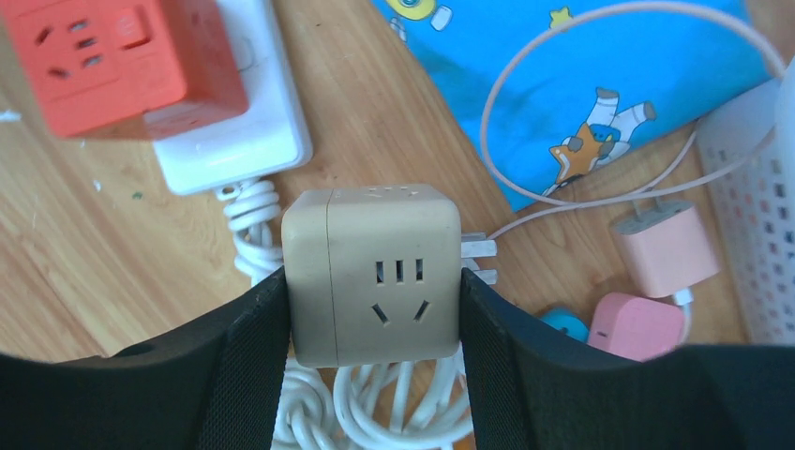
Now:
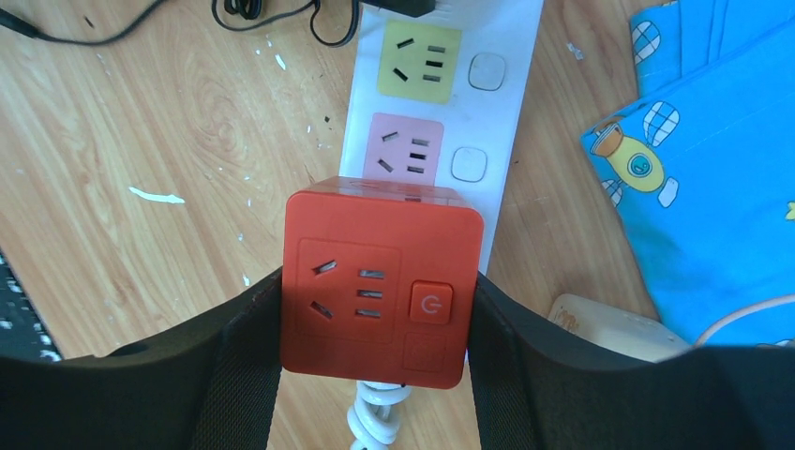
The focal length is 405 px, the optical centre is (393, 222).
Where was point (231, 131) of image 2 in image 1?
hidden
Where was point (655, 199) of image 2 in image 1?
[429, 24]
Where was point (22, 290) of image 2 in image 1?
out of view
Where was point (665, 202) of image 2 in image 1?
[438, 26]
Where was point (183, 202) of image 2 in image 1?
[21, 119]
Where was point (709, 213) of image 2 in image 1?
[482, 31]
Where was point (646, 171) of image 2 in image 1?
[416, 0]
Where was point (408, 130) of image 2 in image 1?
out of view
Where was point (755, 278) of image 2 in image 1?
[531, 84]
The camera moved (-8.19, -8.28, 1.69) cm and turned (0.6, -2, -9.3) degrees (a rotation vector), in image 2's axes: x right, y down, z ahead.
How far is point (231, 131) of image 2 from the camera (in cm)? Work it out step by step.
In image 1: hidden, so can't triangulate
Depth ≈ 22.4 cm
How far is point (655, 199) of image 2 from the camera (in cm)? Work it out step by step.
In image 1: (429, 24)
Lens distortion: small
Without the rotation = (429, 24) rotated by (-0.6, 2, 9.3) degrees = (474, 38)
Parallax in x = 474 − 655 = -181 px
Pixels from centre = 474 − 393 = 81 px
Depth = (focal length × move right − pixels from centre × move ahead) / parallax = (405 × (-8.19) − 81 × 1.69) / (-181) = (-3316.95 − 136.89) / (-181) = -3453.84 / (-181) = 19.1 cm
